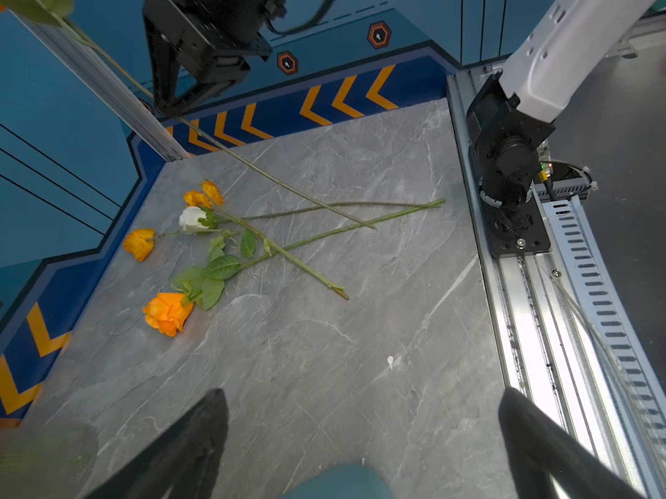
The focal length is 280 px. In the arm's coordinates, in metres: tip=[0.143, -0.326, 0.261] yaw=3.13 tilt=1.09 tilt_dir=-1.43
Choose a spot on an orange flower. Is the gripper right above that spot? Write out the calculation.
Orange flower: at (164, 310)
Where the gripper would land: (427, 435)
Error right in the image ≈ -0.362 m
Error up in the image ≈ 0.150 m
Image right, in the arm's axes = (cos(yaw), sin(yaw)) = (cos(3.13), sin(3.13)) = (-1.000, 0.012)
Image up, in the arm's axes = (-sin(yaw), cos(yaw)) = (-0.012, -1.000)
Move = error right × image right + error up × image up = -0.362 × (-1.000, 0.012) + 0.150 × (-0.012, -1.000) = (0.360, -0.154) m
Goal = tip + move = (0.143, -0.326) + (0.360, -0.154) = (0.503, -0.480) m
Distance to move = √(0.360² + (-0.154)²) = 0.392 m
Lined up (within 0.02 m)? 0.392 ≥ 0.02, so no
